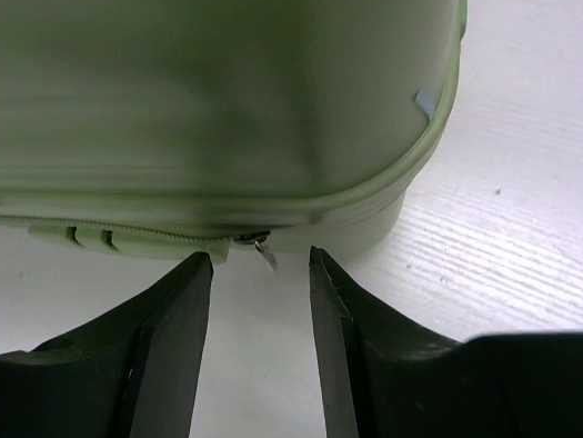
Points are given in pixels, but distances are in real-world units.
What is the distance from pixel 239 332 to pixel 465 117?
181 millimetres

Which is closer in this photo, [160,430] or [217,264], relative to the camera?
[160,430]

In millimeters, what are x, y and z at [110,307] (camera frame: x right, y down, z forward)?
(-111, 54, 267)

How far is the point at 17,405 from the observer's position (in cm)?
4.4

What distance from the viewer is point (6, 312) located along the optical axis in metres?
0.279

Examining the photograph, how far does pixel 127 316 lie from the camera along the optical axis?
9.0 centimetres

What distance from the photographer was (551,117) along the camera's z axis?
0.818 ft

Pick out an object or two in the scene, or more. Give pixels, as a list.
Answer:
- luggage (197, 67)

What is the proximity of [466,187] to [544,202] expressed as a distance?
0.131 ft

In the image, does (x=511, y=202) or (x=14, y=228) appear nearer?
(x=511, y=202)

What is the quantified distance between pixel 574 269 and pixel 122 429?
9.17 inches

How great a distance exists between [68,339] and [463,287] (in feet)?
0.668

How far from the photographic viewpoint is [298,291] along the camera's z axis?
0.249 meters

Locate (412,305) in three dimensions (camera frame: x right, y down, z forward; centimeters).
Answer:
(6.4, 4.5, 23.5)

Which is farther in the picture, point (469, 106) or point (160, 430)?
point (469, 106)

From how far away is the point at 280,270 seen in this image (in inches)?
9.99

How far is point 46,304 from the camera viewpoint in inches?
10.85

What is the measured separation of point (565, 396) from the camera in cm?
3.2
